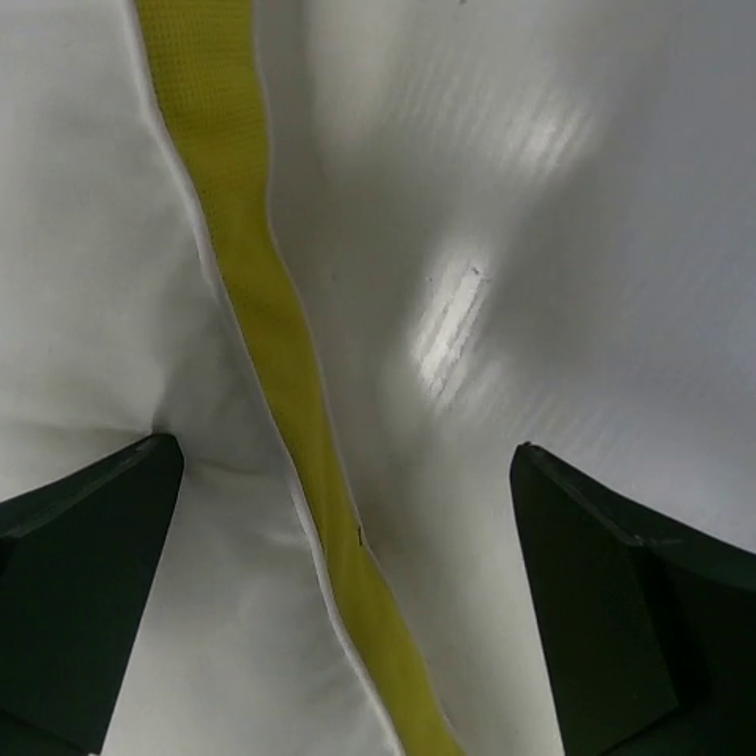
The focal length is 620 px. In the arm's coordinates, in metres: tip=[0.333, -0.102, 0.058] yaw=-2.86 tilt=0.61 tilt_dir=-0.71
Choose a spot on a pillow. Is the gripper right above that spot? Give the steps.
Pillow: at (5, 284)
Going straight down, the gripper lands at: (397, 391)
Offset right in the picture ~ -0.071 m
Offset up in the picture ~ 0.041 m
Picture right, in the arm's axes = (cos(yaw), sin(yaw)) = (cos(-2.86), sin(-2.86)) = (-0.961, -0.278)
Picture up, in the arm's axes = (-sin(yaw), cos(yaw)) = (0.278, -0.961)
Move = offset right * picture right + offset up * picture up = -0.071 * (-0.961, -0.278) + 0.041 * (0.278, -0.961) = (0.080, -0.020) m
Target = tip + move = (0.333, -0.102) + (0.080, -0.020) = (0.413, -0.122) m
Distance to move = sqrt(0.080**2 + (-0.020)**2) = 0.082 m
Lined up (within 0.02 m)? 0.082 >= 0.02, so no
